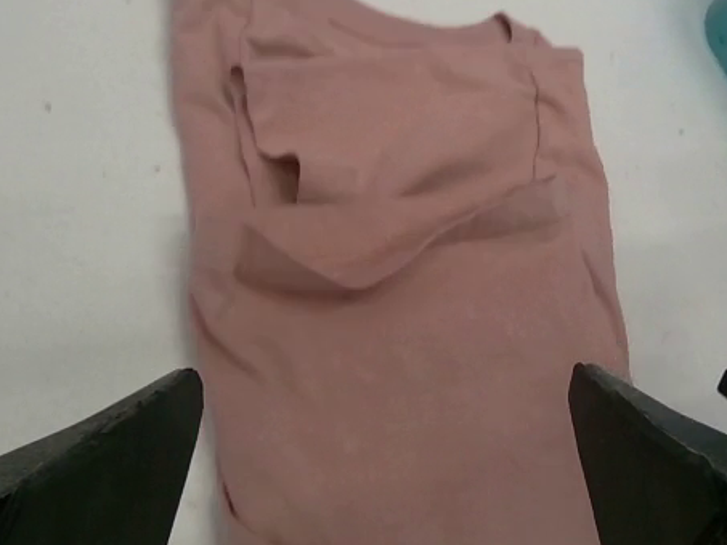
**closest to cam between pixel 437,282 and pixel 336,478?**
Pixel 336,478

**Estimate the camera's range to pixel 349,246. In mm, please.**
331 millimetres

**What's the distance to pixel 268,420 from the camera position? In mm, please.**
294 millimetres

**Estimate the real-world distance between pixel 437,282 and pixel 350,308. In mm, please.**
51 millimetres

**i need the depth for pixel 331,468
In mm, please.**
294 millimetres

